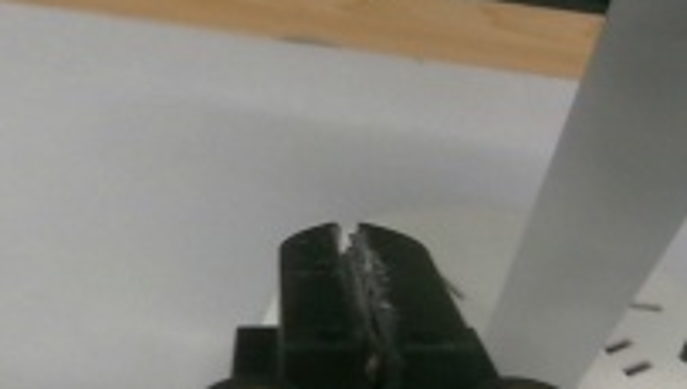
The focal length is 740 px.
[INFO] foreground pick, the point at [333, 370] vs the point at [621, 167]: The point at [333, 370]
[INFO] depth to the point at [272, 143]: 259 mm
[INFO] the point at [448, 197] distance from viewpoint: 249 mm
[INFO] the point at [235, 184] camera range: 241 mm
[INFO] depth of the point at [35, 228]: 216 mm
